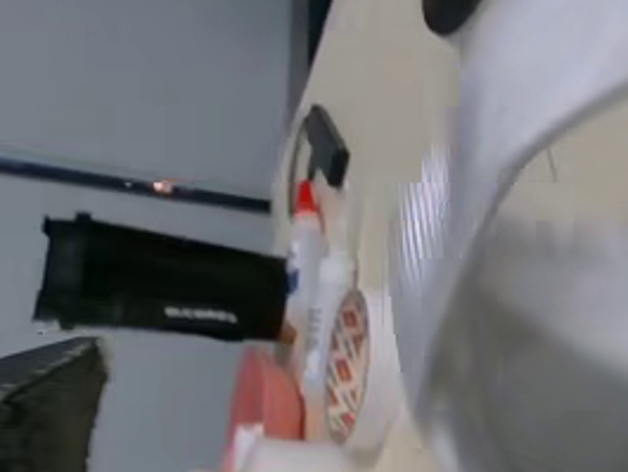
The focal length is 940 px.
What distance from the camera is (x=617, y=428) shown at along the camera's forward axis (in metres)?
0.098

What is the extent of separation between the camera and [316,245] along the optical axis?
0.618 meters

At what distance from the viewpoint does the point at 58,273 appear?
2.057 ft

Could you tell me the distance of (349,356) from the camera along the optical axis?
499 mm

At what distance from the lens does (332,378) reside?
0.515 meters
